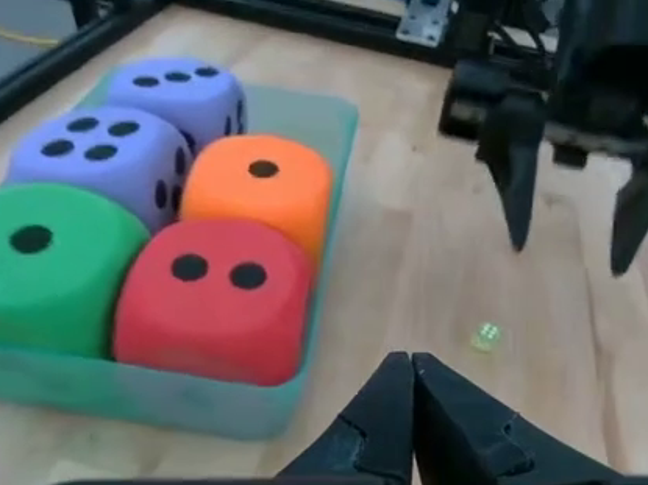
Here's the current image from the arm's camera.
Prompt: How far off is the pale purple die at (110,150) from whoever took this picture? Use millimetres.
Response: 266

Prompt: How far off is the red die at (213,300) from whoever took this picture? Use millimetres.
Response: 215

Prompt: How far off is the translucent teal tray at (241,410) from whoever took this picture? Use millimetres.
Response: 230

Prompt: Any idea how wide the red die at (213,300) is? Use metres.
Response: 0.079

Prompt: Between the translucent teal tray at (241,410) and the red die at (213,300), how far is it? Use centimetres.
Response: 5.4

